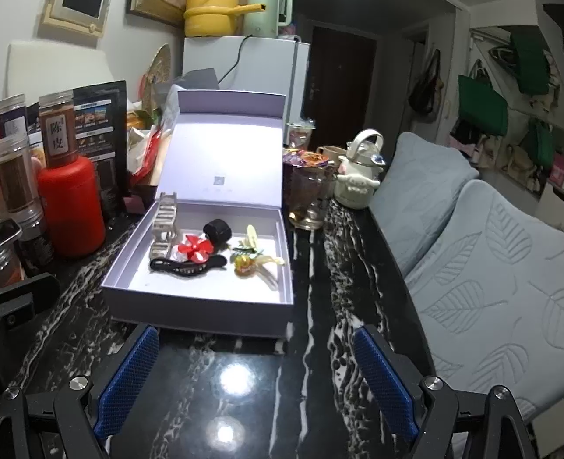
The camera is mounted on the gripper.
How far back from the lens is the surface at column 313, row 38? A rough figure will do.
~3075mm

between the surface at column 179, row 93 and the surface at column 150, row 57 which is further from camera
the surface at column 150, row 57

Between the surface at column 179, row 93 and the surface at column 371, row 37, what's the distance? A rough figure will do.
~3754mm

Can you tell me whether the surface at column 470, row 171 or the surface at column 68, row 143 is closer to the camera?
the surface at column 68, row 143

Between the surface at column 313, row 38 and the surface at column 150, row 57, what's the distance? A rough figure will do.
~3202mm

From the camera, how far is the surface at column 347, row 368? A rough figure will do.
~280mm

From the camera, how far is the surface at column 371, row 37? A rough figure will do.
~2934mm

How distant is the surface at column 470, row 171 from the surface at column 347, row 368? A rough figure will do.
~599mm

